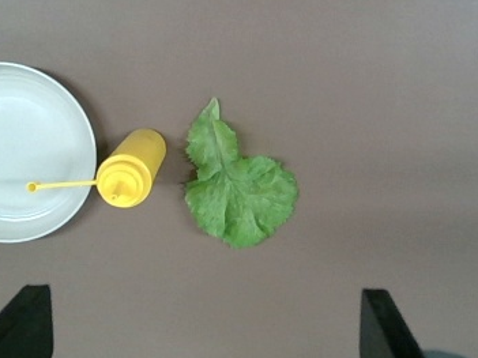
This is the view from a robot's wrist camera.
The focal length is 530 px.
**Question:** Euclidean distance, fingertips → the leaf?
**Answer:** 428 mm

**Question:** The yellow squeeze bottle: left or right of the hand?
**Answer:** left

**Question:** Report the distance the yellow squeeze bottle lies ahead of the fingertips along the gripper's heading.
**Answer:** 280 mm

